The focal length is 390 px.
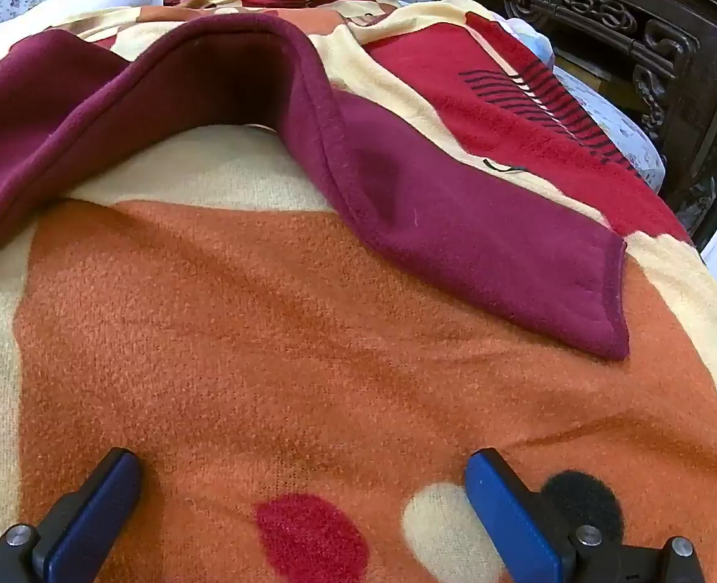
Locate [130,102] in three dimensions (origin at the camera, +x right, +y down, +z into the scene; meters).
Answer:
(-0.073, -0.066, 0.103)

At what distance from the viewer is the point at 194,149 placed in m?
0.13

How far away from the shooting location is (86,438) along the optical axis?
79mm

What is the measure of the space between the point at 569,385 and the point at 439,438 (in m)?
0.05

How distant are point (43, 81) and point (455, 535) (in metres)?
0.23

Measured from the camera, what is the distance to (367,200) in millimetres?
120

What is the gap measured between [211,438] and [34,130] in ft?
0.51

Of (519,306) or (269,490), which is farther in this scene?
(519,306)

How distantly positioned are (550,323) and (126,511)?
0.432ft

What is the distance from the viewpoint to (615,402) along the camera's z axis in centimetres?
10.3

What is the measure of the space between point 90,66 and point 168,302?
0.14m

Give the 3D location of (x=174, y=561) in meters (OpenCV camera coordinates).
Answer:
(-0.042, 0.063, 0.068)

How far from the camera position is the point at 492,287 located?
0.12 m

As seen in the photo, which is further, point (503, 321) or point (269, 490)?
point (503, 321)

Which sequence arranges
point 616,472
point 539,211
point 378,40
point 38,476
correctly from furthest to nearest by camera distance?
point 378,40, point 539,211, point 616,472, point 38,476

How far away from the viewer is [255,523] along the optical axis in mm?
78

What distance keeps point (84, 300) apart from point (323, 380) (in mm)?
76

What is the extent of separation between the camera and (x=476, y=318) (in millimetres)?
116

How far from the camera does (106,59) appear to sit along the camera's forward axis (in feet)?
0.46

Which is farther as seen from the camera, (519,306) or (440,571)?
(519,306)

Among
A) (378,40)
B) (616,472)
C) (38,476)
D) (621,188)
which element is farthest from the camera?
(378,40)

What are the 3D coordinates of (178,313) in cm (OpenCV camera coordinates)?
(-5.1, 0.6, 10.2)

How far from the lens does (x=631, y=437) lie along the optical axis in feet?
0.32
